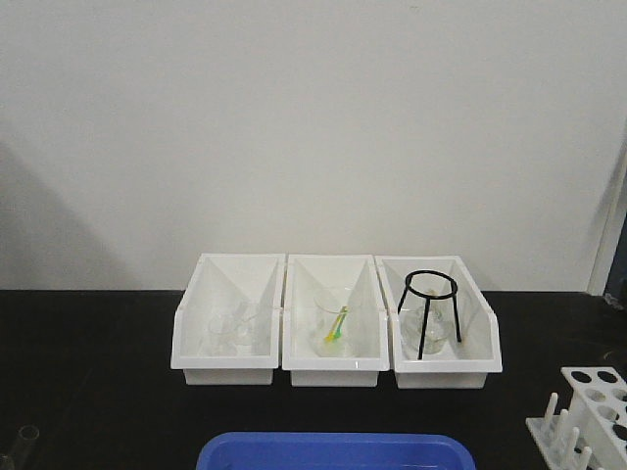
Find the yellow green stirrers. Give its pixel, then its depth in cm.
(335, 333), 80.7 cm
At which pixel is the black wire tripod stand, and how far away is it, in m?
(455, 282), 0.841 m
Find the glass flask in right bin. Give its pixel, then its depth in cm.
(436, 339), 81.3 cm
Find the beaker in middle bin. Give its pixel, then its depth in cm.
(332, 307), 89.4 cm
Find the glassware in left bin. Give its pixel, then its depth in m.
(224, 335), 0.824 m
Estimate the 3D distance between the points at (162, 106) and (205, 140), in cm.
9.1
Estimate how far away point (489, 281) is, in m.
0.973
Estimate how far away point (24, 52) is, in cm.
78.9
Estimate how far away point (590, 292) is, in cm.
95.9
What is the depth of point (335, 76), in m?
0.808
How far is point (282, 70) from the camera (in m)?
0.804
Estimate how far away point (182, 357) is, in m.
0.700
